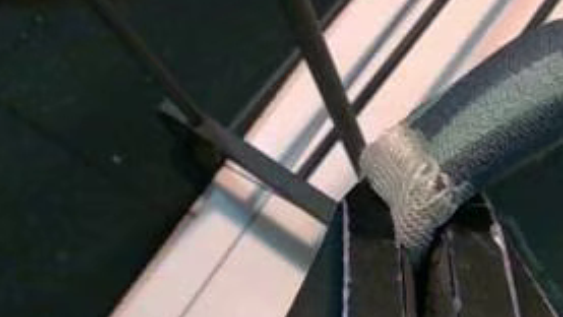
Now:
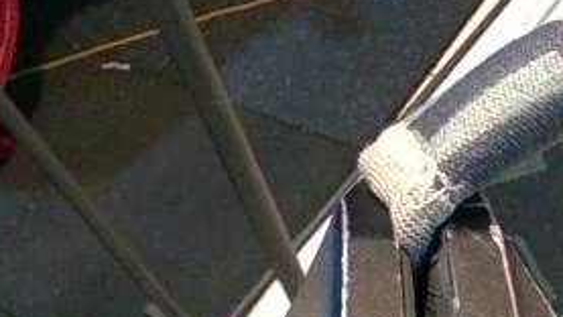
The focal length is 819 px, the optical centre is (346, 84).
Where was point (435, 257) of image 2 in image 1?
on the gripper
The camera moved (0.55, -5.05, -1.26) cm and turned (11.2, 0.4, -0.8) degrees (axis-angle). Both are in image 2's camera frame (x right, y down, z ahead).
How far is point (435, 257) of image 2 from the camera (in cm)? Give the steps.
Match in image 1: it moves with the camera, so can't triangulate
Estimated depth ≈ 8.6 cm
